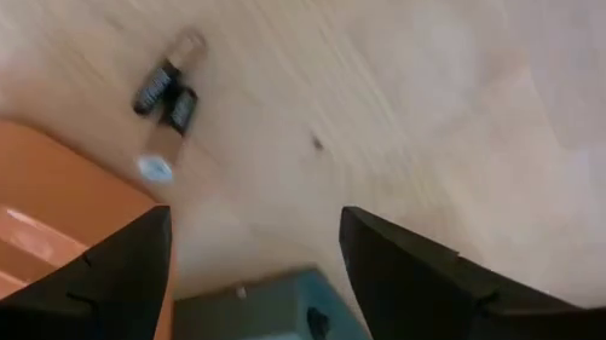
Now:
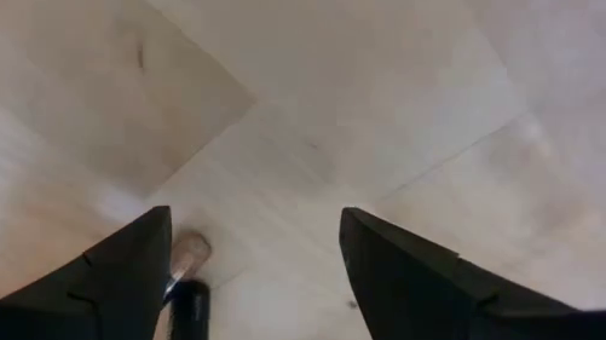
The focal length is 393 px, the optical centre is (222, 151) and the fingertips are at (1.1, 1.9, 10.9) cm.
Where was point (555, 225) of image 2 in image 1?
[494, 77]
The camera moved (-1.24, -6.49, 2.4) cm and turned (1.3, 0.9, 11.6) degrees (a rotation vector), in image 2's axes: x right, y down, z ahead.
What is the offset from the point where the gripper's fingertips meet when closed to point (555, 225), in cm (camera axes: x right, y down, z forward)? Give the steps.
Match in image 1: (494, 77)
Lens distortion: small
Corrected for the turn = (494, 77) rotated by (-1.3, -0.9, -11.6) degrees = (464, 35)
Disparity in y = 35 - 225 = -190 px
Pixels from centre = 35 - 151 = -116 px
Depth = (focal length × move down - pixels from centre × move ahead) / disparity = (393 × (-6.49) - (-116) × 2.4) / (-190) = (-2550.57 - (-278.4)) / (-190) = -2272.17 / (-190) = 12.0 cm
Right of the camera ≈ 10.4 cm
Down from the camera ≈ 2.3 cm
Offset = (right, down, depth) - fingertips = (10.4, 2.3, 12.0) - (1.1, 1.9, 10.9) = (9.3, 0.4, 1.1) cm
Between the fingers? no
